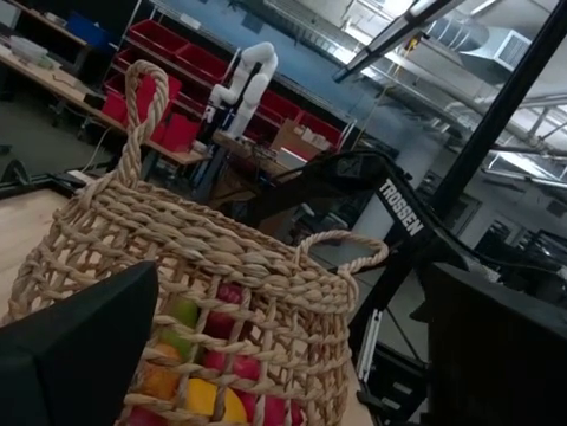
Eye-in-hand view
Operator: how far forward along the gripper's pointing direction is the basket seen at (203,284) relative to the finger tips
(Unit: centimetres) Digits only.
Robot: 12.2
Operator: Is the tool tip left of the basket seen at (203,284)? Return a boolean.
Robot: False
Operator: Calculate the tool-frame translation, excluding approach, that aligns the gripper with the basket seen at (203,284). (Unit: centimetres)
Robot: 5.0 left; 7.1 down
